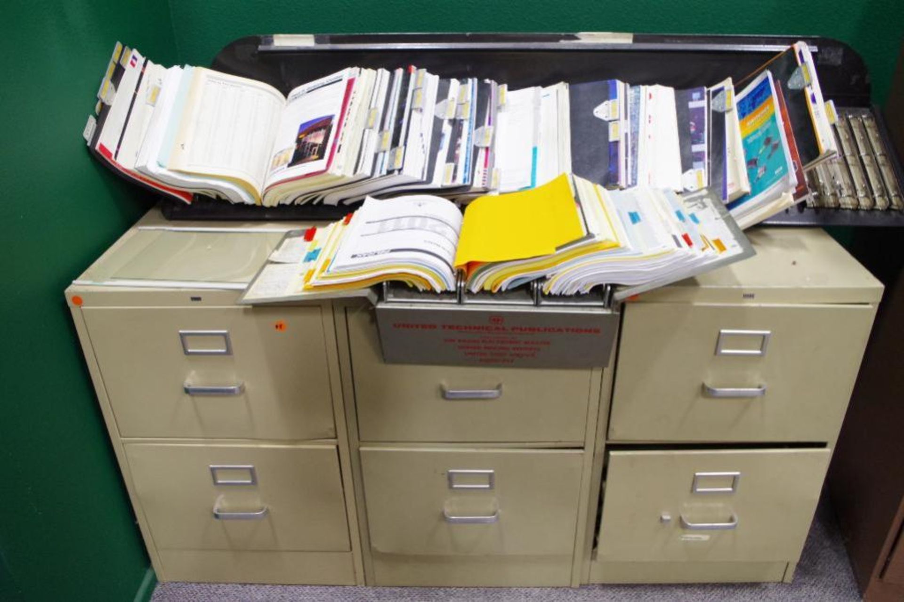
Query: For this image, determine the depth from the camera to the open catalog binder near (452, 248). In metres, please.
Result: 1.63 meters
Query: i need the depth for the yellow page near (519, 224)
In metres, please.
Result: 1.62 meters
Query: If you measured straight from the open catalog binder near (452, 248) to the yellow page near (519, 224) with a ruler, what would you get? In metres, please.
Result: 0.11 meters
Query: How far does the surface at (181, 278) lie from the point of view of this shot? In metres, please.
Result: 1.69 meters
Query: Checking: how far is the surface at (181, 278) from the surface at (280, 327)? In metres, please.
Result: 0.18 meters
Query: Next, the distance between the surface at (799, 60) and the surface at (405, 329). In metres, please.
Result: 0.87 meters
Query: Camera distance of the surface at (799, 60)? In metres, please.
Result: 1.83 meters
